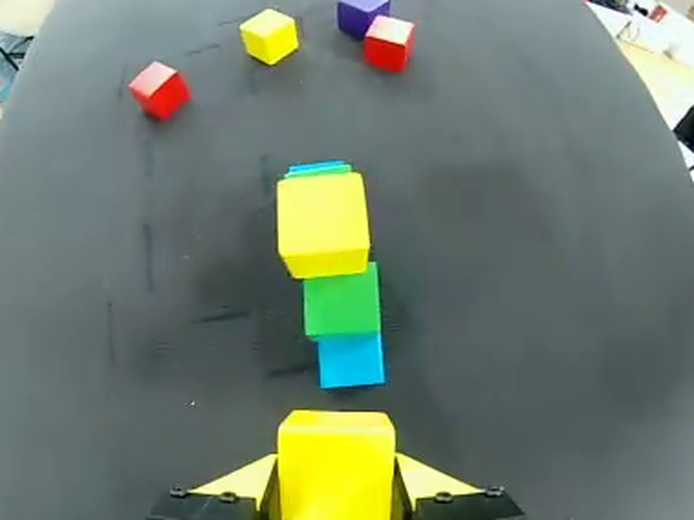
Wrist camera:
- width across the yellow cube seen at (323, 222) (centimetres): 3.0
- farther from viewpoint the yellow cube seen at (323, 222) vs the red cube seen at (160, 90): red cube
